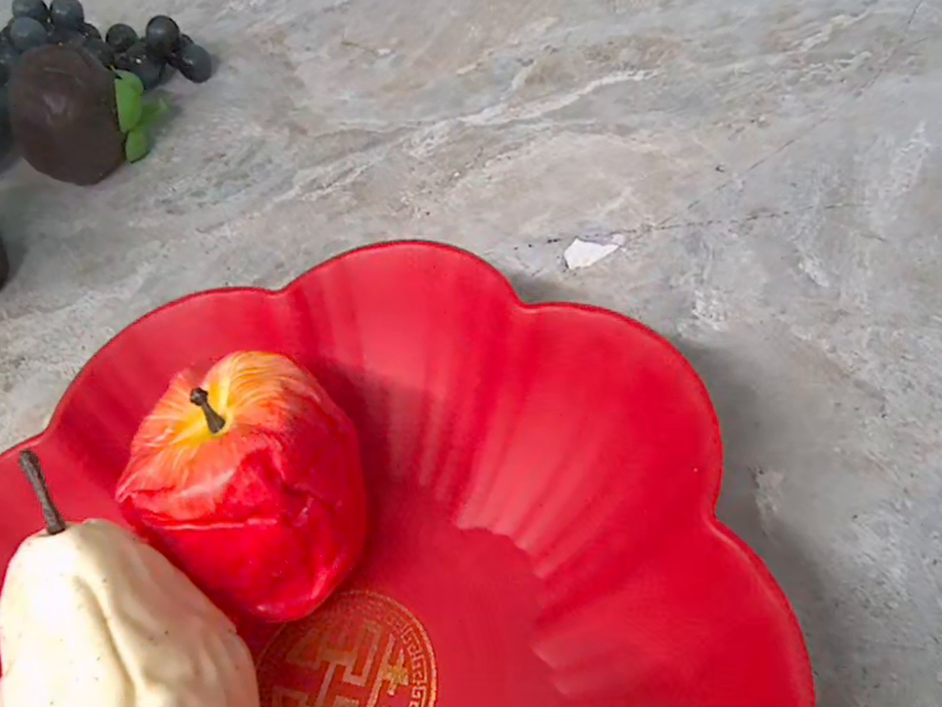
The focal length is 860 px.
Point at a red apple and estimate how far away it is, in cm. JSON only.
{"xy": [247, 488], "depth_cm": 22.9}
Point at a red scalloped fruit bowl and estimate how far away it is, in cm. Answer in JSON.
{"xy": [591, 501], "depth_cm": 25.7}
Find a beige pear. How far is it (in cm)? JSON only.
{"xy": [113, 698], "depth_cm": 19.9}
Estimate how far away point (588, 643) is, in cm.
24.6
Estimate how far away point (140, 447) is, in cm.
24.9
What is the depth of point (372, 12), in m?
0.491
